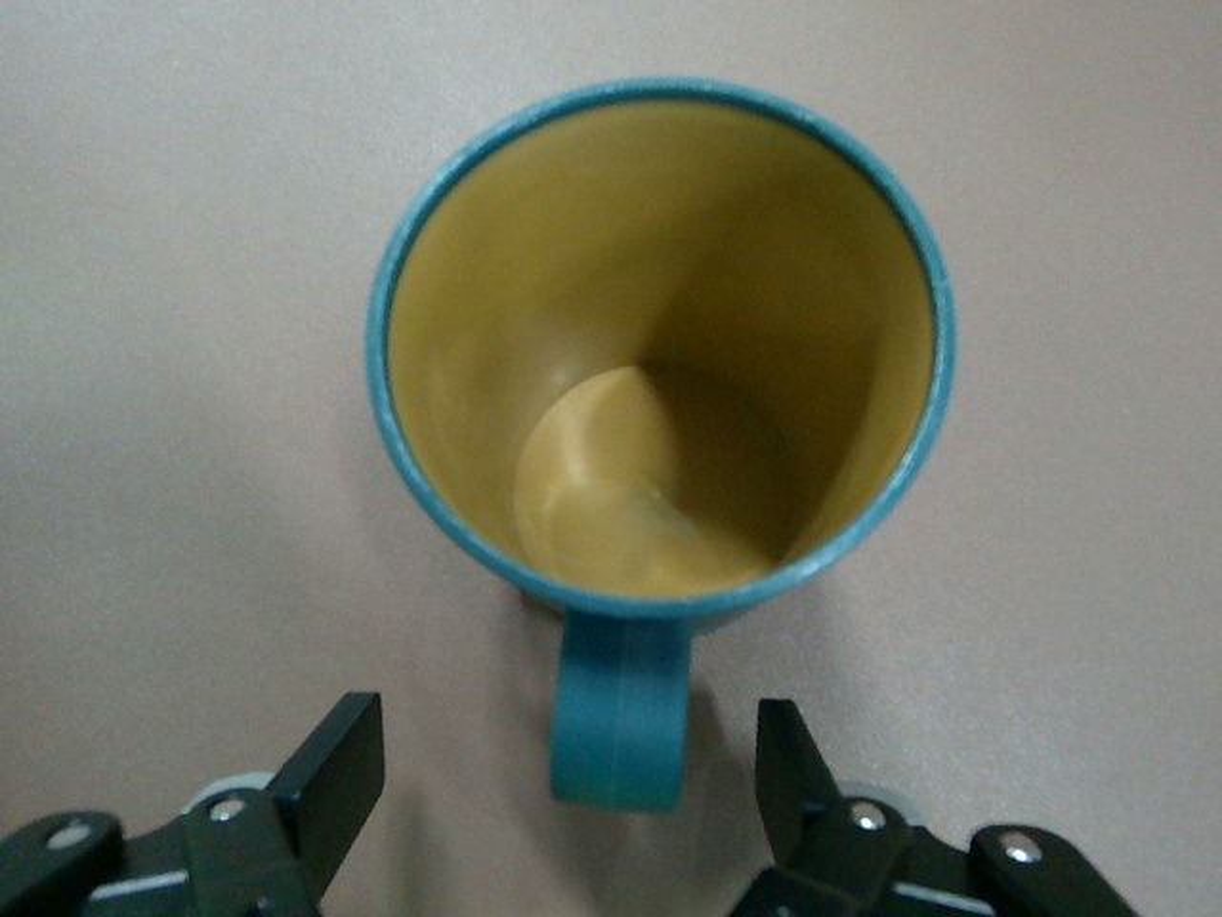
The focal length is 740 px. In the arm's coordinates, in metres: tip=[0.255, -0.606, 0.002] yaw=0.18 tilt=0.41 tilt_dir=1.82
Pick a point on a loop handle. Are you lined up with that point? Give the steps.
Loop handle: at (617, 717)
Going straight down, the gripper lands at: (570, 746)
Error right in the picture ≈ 0.014 m
Error up in the picture ≈ 0.006 m
Picture right, in the arm's axes = (cos(yaw), sin(yaw)) = (cos(0.18), sin(0.18)) = (0.984, 0.179)
Picture up, in the arm's axes = (-sin(yaw), cos(yaw)) = (-0.179, 0.984)
Move = error right × picture right + error up × picture up = 0.014 × (0.984, 0.179) + 0.006 × (-0.179, 0.984) = (0.013, 0.008) m
Target = tip + move = (0.255, -0.606) + (0.013, 0.008) = (0.268, -0.598) m
Distance to move = √(0.013² + 0.008²) = 0.015 m
Lined up (within 0.02 m)? 0.015 < 0.02, so yes
